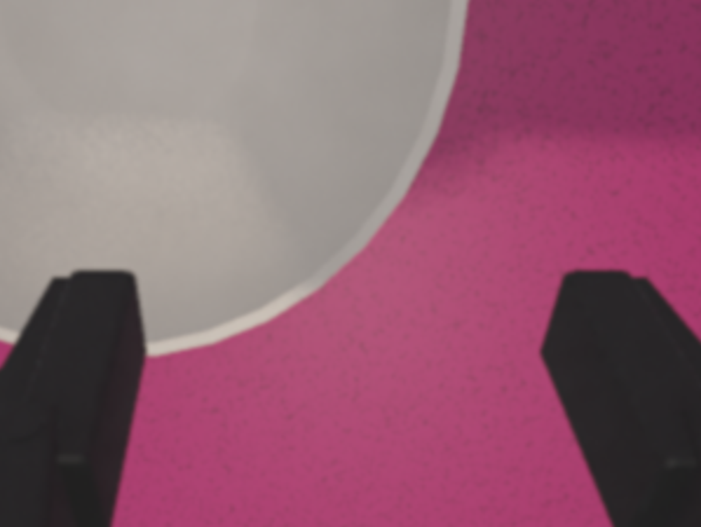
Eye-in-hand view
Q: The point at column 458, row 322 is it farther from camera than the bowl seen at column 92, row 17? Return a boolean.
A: true
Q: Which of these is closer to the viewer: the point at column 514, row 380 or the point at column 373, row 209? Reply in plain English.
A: The nearer one is the point at column 373, row 209.
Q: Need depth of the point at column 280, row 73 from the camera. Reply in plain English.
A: The point at column 280, row 73 sits about 17.8cm away.
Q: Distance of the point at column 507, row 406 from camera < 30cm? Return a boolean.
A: true
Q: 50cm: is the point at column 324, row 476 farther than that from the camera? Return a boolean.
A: false
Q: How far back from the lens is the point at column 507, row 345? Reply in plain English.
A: That's 21.0cm.
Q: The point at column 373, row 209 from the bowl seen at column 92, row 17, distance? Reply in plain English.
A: They're about 9.2cm apart.
